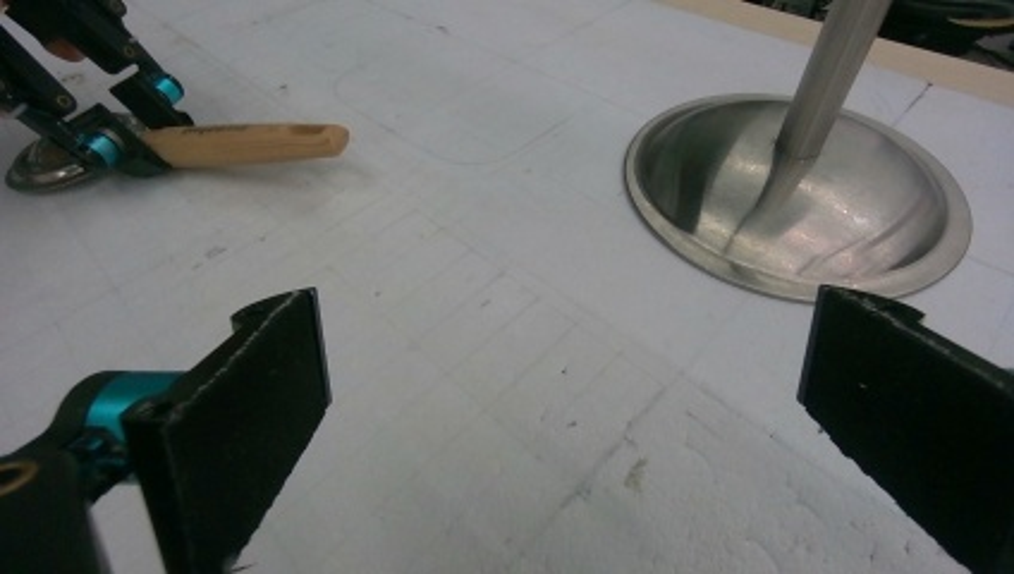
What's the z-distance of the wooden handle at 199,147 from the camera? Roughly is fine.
Roughly 10in.

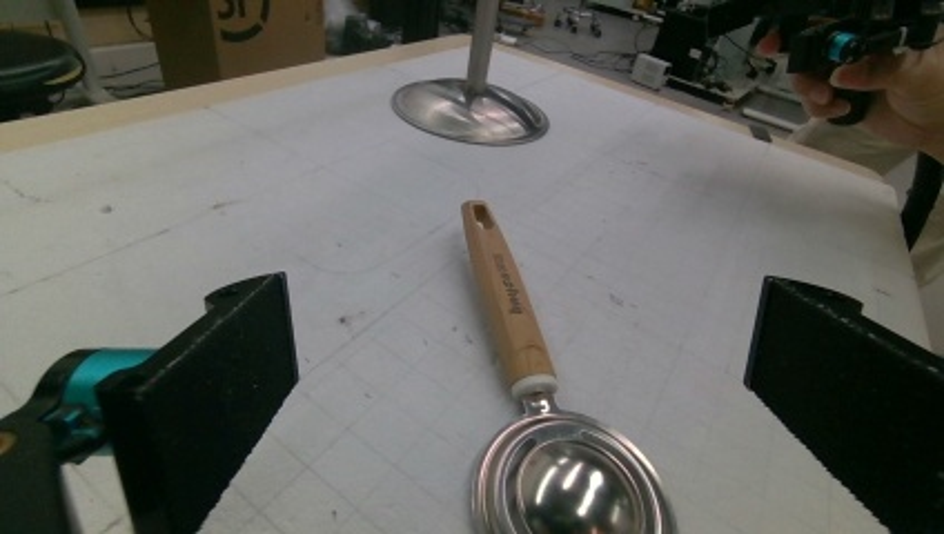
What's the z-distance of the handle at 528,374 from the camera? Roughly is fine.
Roughly 8in.

